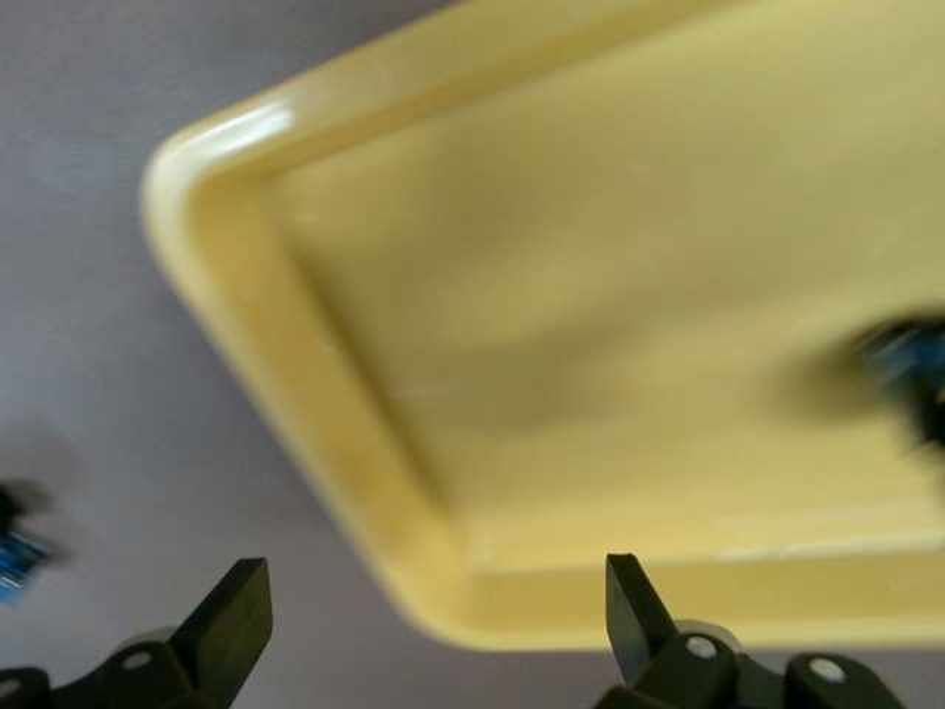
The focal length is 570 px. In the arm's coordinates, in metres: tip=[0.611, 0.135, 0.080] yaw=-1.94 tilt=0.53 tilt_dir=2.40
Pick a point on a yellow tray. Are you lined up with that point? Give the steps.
Yellow tray: at (539, 266)
Going straight down, the gripper lands at: (488, 394)
Error right in the picture ~ 0.017 m
Error up in the picture ~ 0.058 m
Picture right, in the arm's axes = (cos(yaw), sin(yaw)) = (cos(-1.94), sin(-1.94)) = (-0.361, -0.933)
Picture up, in the arm's axes = (-sin(yaw), cos(yaw)) = (0.933, -0.361)
Move = error right * picture right + error up * picture up = 0.017 * (-0.361, -0.933) + 0.058 * (0.933, -0.361) = (0.048, -0.037) m
Goal = tip + move = (0.611, 0.135) + (0.048, -0.037) = (0.659, 0.098) m
Length of the move = sqrt(0.048**2 + (-0.037)**2) = 0.061 m
Lined up (within 0.02 m)? 0.061 >= 0.02, so no
